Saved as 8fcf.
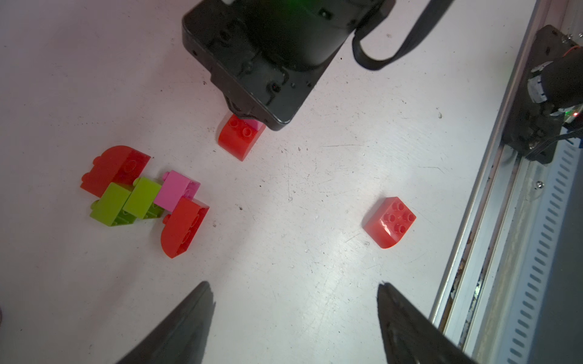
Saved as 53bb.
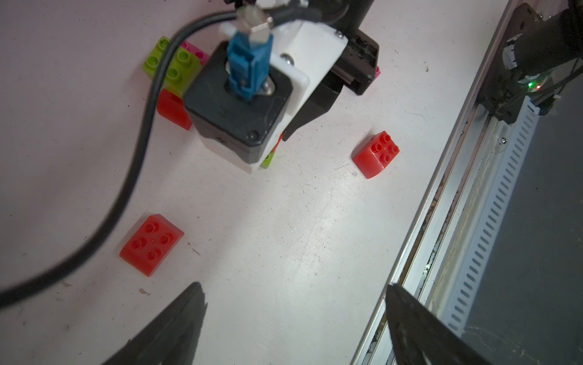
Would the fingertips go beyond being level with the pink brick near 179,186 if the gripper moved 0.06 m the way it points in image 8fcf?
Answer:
No
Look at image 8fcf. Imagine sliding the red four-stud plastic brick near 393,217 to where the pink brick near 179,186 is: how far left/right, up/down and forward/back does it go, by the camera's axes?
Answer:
0.212 m to the left, then 0.033 m up, then 0.036 m back
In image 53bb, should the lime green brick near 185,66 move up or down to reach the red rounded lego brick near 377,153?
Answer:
Down
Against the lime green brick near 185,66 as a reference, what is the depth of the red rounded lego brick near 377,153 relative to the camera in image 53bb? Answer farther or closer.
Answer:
Farther
